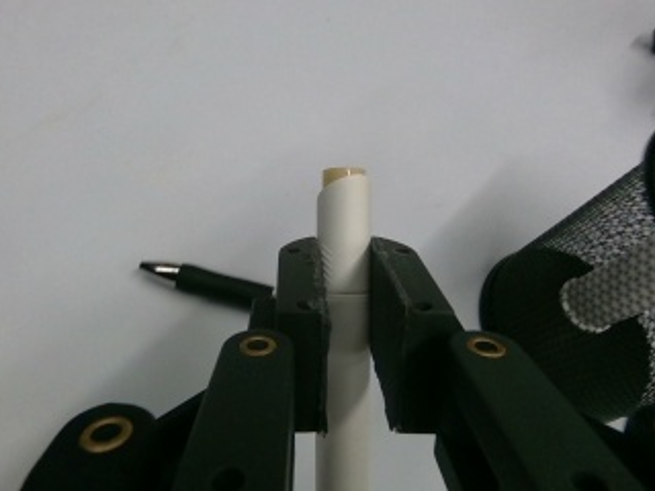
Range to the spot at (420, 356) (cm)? 7.7
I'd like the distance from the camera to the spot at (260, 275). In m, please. 0.191
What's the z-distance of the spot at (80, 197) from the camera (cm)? 18.8
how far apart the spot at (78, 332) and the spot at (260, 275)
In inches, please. 2.9
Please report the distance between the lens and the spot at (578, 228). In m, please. 0.171
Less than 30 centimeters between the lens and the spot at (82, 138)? yes
